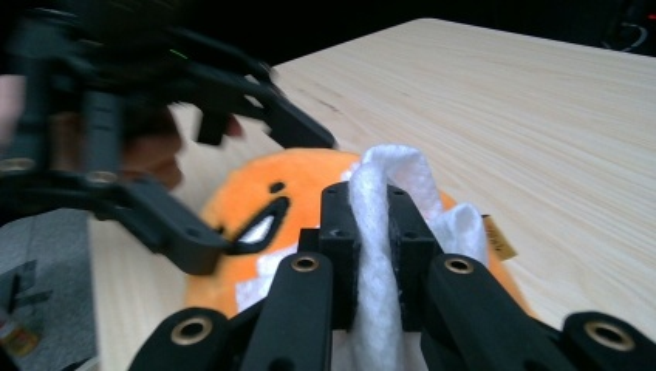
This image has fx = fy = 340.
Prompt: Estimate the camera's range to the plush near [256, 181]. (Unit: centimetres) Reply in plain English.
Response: Seen from the camera, the plush near [256, 181] lies at a depth of 13.0 cm.

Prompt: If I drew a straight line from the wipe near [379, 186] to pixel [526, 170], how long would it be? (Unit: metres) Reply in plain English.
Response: Taking depth into account, the wipe near [379, 186] and pixel [526, 170] are 0.223 m apart.

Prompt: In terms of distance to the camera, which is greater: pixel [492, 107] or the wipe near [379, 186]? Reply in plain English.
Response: Between the wipe near [379, 186] and pixel [492, 107], the one that lies farther from the camera is pixel [492, 107].

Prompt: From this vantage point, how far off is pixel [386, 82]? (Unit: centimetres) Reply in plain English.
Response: The z-distance from the camera to pixel [386, 82] is 42.6 cm.

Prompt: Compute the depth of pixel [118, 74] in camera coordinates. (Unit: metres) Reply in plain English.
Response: The z-distance from the camera to pixel [118, 74] is 0.145 m.

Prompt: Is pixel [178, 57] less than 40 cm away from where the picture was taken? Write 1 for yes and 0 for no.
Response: 1

